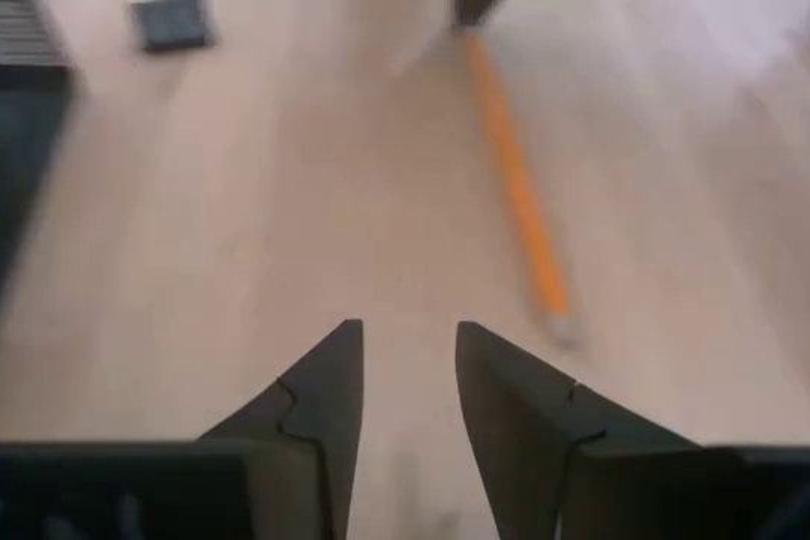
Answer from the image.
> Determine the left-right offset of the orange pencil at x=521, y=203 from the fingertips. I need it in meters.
right 0.050 m
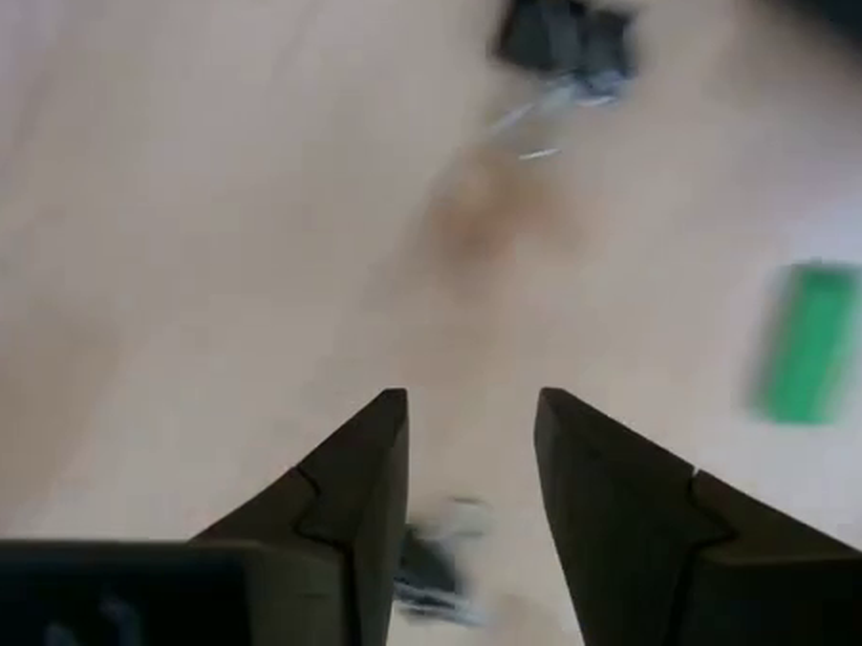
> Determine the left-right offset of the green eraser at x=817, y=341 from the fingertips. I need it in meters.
right 0.121 m
